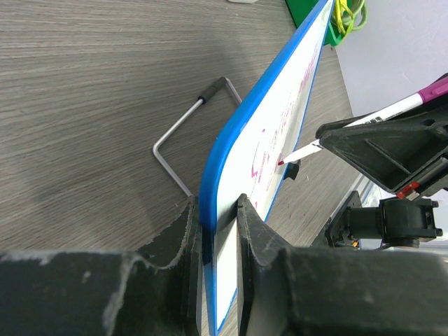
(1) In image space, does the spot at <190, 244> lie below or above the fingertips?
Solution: below
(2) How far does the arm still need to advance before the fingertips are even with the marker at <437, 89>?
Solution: 0.102m
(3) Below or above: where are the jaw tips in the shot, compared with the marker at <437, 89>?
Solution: below
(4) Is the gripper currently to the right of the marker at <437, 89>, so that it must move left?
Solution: no
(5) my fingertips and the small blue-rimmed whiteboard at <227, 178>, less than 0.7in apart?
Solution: no
